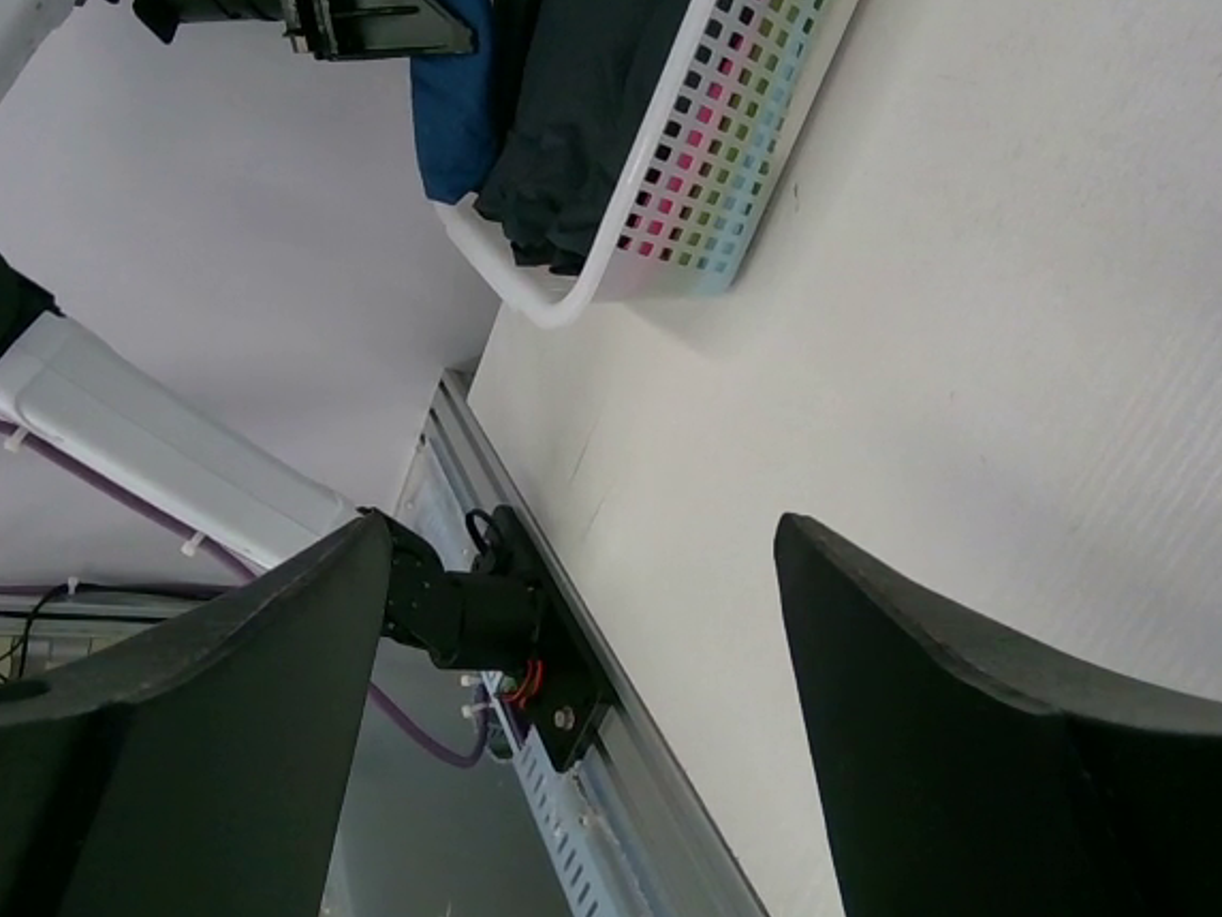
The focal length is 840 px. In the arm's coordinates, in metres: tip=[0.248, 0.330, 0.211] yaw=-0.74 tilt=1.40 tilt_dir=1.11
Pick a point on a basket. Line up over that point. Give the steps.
Basket: pixel (757, 110)
Where the gripper would land: (1144, 621)
Error right in the picture ≈ -0.087 m
Error up in the picture ≈ 0.235 m
Picture right, in the arm's axes = (cos(yaw), sin(yaw)) = (cos(-0.74), sin(-0.74)) = (0.738, -0.674)
Picture up, in the arm's axes = (-sin(yaw), cos(yaw)) = (0.674, 0.738)
Move = error right * picture right + error up * picture up = -0.087 * (0.738, -0.674) + 0.235 * (0.674, 0.738) = (0.094, 0.232) m
Goal = tip + move = (0.248, 0.330) + (0.094, 0.232) = (0.342, 0.562) m
Length of the move = sqrt(0.094^2 + 0.232^2) = 0.250 m
Lined up to begin with (within 0.02 m)? 0.250 >= 0.02, so no
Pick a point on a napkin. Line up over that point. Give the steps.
Napkin: pixel (456, 120)
Where the gripper would land: (1144, 621)
Error right in the picture ≈ -0.250 m
Error up in the picture ≈ 0.316 m
Picture right, in the arm's axes = (cos(yaw), sin(yaw)) = (cos(-0.74), sin(-0.74)) = (0.738, -0.674)
Picture up, in the arm's axes = (-sin(yaw), cos(yaw)) = (0.674, 0.738)
Move = error right * picture right + error up * picture up = -0.250 * (0.738, -0.674) + 0.316 * (0.674, 0.738) = (0.028, 0.402) m
Goal = tip + move = (0.248, 0.330) + (0.028, 0.402) = (0.276, 0.732) m
Length of the move = sqrt(0.028^2 + 0.402^2) = 0.403 m
Lined up to begin with (within 0.02 m)? 0.403 >= 0.02, so no
